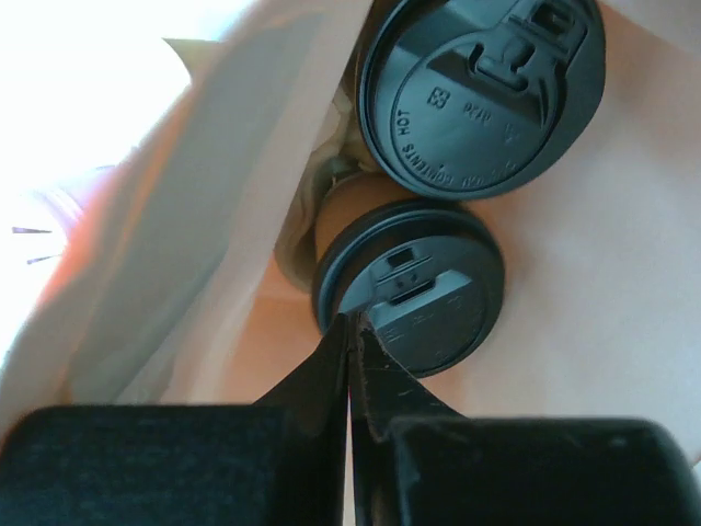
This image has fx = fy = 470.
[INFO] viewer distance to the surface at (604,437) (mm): 32
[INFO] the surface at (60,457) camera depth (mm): 31
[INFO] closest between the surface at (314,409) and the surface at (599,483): surface at (599,483)
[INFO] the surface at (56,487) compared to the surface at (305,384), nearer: surface at (56,487)
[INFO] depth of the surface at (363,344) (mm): 115
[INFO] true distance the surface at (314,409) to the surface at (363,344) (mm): 38
